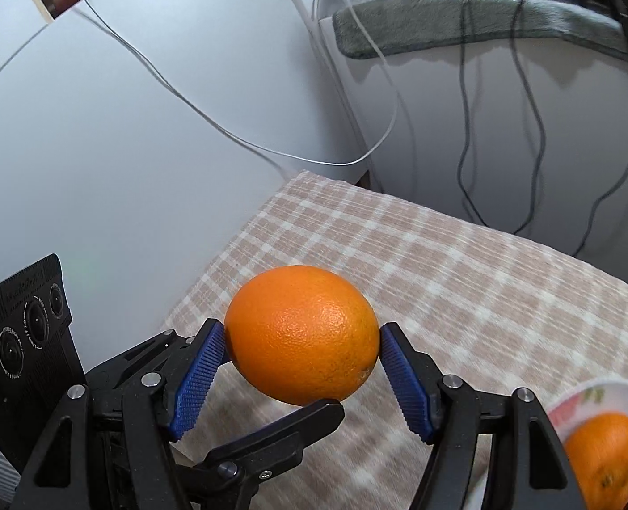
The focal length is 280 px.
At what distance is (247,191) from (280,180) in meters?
0.059

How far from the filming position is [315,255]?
0.295 m

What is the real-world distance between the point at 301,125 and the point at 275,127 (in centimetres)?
5.1

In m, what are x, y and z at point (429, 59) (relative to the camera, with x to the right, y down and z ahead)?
(0.157, -0.257, 0.274)

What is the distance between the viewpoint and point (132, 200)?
0.262 m

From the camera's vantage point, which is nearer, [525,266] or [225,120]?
[525,266]

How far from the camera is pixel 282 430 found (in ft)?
0.283

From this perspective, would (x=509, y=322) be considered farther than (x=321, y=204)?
No

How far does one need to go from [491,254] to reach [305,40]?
396mm

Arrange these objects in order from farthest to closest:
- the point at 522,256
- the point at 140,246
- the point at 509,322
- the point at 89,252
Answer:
the point at 140,246, the point at 89,252, the point at 522,256, the point at 509,322

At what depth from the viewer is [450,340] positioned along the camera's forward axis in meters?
0.189

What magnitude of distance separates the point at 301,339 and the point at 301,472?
153 millimetres

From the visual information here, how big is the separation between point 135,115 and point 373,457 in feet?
1.286

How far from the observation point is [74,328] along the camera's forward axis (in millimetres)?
240

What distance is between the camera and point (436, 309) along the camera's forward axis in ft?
0.680

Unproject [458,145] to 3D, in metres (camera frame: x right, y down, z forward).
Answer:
(0.227, -0.169, 0.361)

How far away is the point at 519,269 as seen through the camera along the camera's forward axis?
0.626 ft

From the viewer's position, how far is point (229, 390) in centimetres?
23.2

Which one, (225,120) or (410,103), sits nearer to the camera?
(225,120)

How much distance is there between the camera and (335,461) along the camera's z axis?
0.538 feet

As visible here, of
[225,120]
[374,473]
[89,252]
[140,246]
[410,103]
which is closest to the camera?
[374,473]

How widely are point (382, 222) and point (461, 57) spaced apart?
0.243 m

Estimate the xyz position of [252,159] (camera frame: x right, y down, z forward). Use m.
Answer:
(-0.085, -0.133, 0.360)
